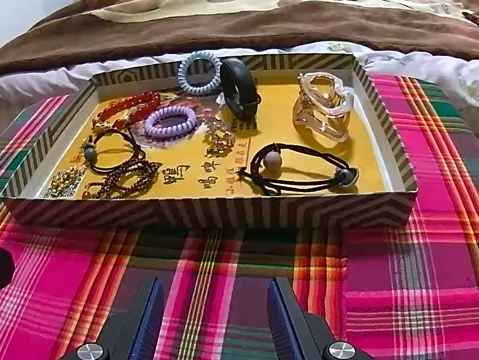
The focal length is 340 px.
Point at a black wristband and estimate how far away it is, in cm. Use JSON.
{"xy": [237, 84], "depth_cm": 29.1}
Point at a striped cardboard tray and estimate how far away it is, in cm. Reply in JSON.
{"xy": [387, 208], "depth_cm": 20.0}
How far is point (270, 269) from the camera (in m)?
0.209
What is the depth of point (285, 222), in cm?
22.1
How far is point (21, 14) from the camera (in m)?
1.427
